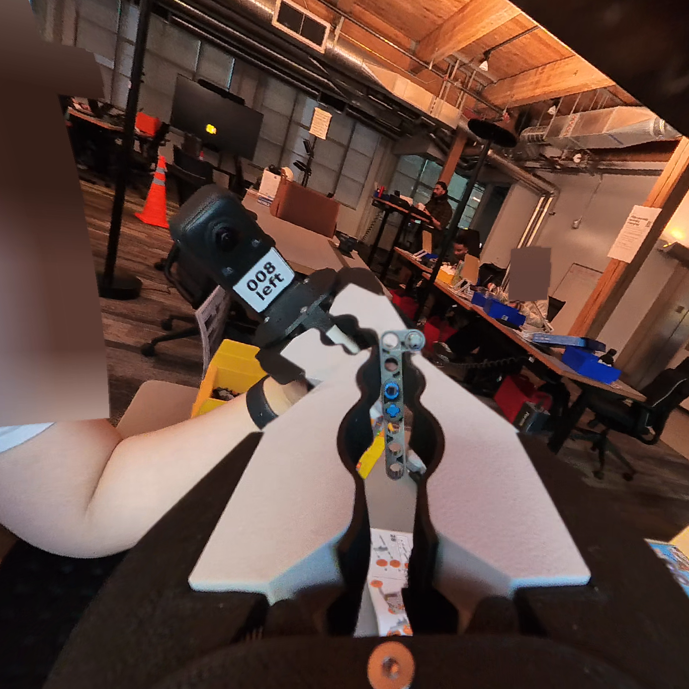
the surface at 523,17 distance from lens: 459.9 centimetres
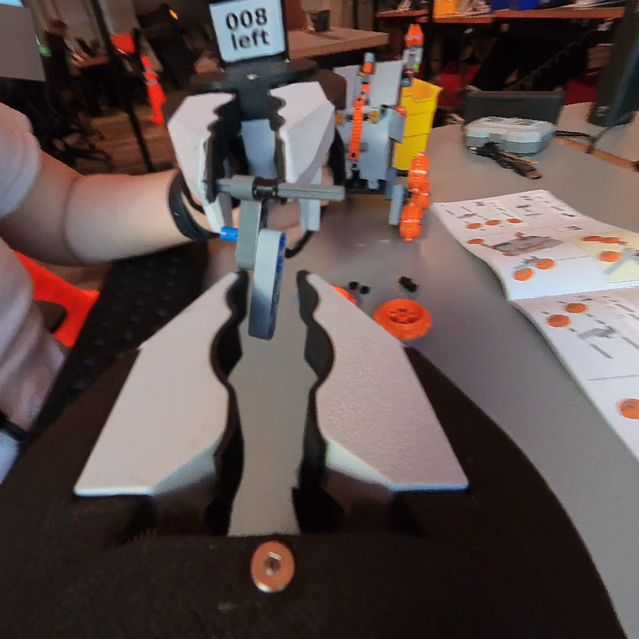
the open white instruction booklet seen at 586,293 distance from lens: 30.9 centimetres
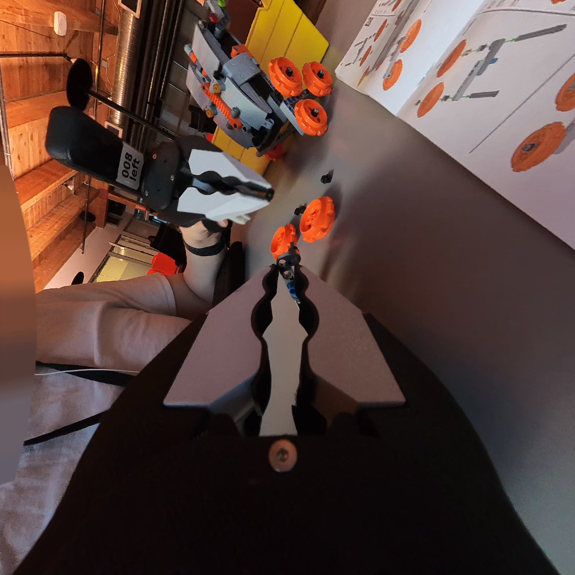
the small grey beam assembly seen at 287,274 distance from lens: 15.3 centimetres
